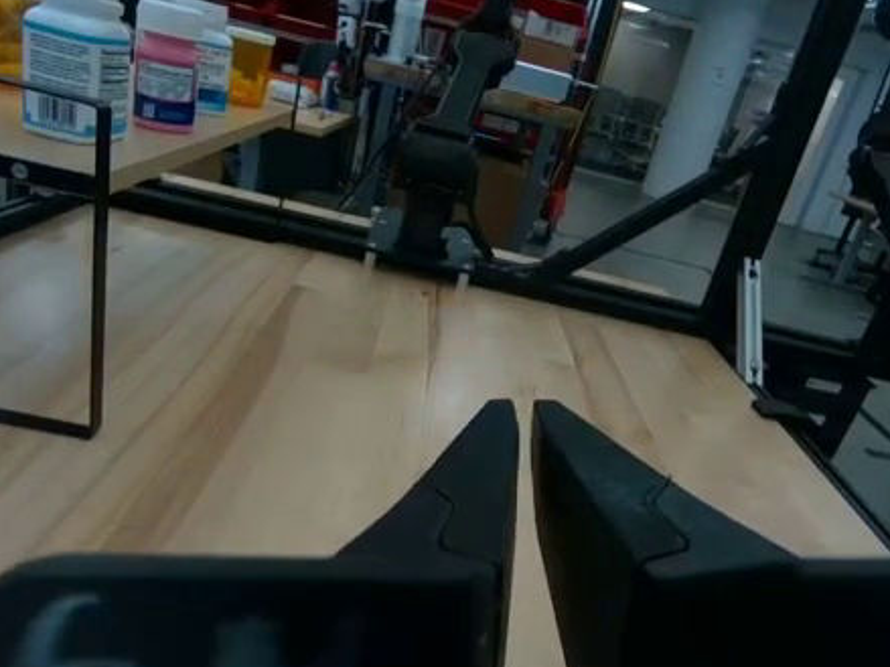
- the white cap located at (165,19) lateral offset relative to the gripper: Left by 20.7 cm
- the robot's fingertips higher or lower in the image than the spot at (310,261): Lower
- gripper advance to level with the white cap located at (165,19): 35.8 cm
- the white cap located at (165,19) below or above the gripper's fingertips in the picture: Above
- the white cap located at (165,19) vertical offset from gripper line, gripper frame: Up by 9.5 cm
